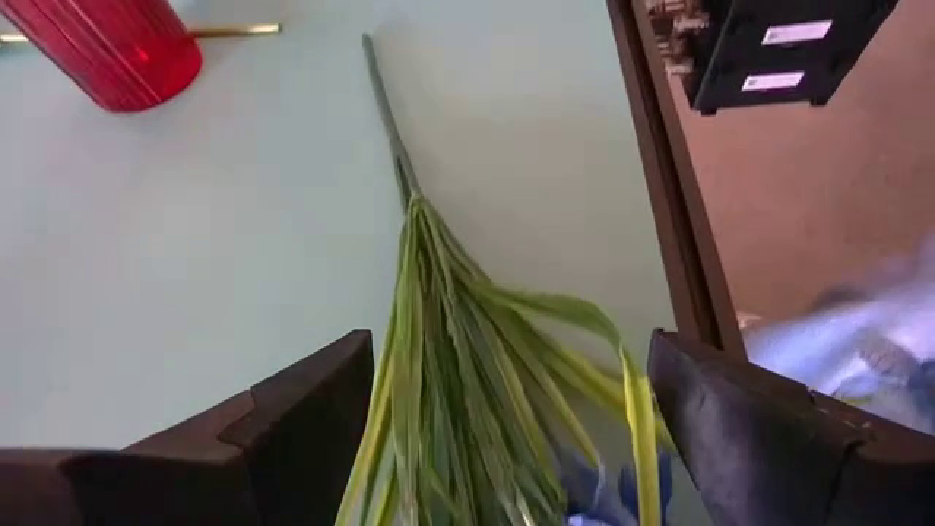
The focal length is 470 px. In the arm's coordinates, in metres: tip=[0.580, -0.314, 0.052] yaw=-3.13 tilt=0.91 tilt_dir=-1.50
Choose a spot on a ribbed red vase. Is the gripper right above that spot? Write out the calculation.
Ribbed red vase: at (119, 43)
Spot straight below the gripper: (516, 395)
Error right in the picture ≈ -0.167 m
Error up in the picture ≈ 0.153 m
Picture right, in the arm's axes = (cos(yaw), sin(yaw)) = (cos(-3.13), sin(-3.13)) = (-1.000, -0.012)
Picture up, in the arm's axes = (-sin(yaw), cos(yaw)) = (0.012, -1.000)
Move = error right × picture right + error up × picture up = -0.167 × (-1.000, -0.012) + 0.153 × (0.012, -1.000) = (0.169, -0.151) m
Target = tip + move = (0.580, -0.314) + (0.169, -0.151) = (0.749, -0.465) m
Length of the move = √(0.169² + (-0.151)²) = 0.227 m
Lined up (within 0.02 m)? 0.227 ≥ 0.02, so no
